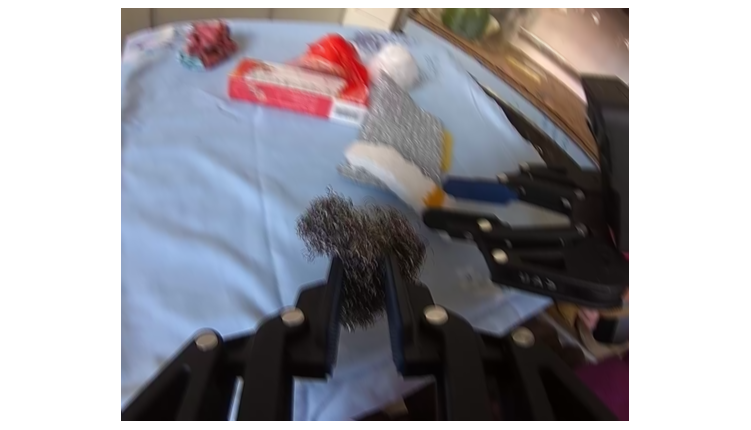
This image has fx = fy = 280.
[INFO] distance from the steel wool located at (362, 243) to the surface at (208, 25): 30 cm
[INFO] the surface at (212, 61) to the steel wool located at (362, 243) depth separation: 12 cm
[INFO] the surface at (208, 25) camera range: 22 cm
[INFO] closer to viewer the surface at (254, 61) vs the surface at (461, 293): The surface at (461, 293)
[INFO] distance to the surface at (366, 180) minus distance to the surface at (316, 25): -13 cm
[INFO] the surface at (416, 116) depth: 27 cm
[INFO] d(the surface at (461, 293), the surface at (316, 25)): 39 cm
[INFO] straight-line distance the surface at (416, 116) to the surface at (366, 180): 11 cm
